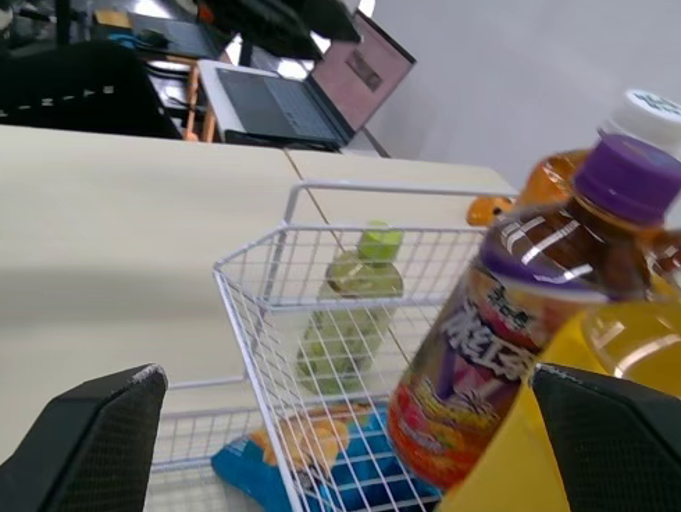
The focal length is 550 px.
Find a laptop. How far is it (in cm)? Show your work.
Location: (325, 109)
Edges: (242, 124), (410, 55)
Apparent span = √((410 - 242)² + (124 - 55)²) = 182 px
Physical span ≈ 37.1 cm
Depth = focal length · physical span / apparent span = 550 · 37.1 / 182 = 112.1 cm
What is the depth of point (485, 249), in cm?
20.1
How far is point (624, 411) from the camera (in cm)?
7.5
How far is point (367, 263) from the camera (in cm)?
41.1
